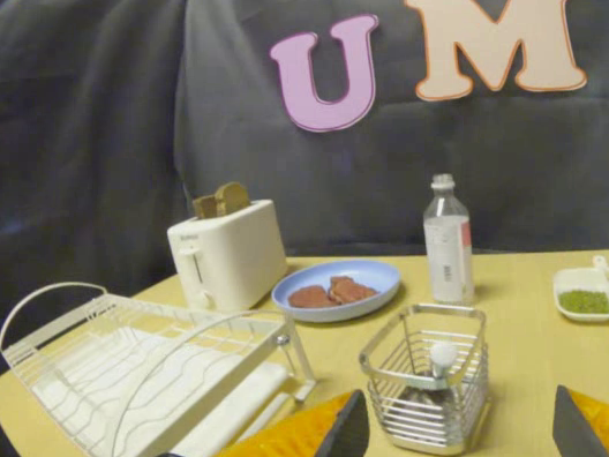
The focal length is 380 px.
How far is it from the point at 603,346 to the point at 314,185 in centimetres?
73.8

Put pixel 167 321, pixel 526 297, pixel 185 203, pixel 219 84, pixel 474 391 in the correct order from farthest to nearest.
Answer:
pixel 185 203
pixel 219 84
pixel 167 321
pixel 526 297
pixel 474 391

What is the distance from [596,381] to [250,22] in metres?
1.163

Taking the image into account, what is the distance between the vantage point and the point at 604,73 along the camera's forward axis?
0.512m

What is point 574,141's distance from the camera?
578 millimetres

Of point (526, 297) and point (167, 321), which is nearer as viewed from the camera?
point (526, 297)

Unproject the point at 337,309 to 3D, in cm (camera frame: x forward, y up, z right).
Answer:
(49.5, -12.3, 4.0)

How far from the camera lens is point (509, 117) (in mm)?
643

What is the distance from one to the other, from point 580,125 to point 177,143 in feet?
3.581

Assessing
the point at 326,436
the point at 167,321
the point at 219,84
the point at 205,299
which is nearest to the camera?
the point at 326,436

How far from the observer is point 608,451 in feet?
0.199

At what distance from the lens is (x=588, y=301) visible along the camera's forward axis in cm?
35.7

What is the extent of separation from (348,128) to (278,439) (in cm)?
80.4

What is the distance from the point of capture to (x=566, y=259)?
1.700ft

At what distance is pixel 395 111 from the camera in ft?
2.520

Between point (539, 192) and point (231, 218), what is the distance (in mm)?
583

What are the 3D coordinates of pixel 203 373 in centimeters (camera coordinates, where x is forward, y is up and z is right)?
(41.0, -18.3, -13.5)

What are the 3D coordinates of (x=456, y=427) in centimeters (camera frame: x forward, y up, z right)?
(22.2, -16.6, 9.5)

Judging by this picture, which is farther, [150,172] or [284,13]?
[150,172]

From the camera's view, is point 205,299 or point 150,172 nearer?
point 205,299

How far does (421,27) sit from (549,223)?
1.870ft

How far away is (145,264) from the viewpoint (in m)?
1.053

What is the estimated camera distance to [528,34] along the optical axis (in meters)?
0.579
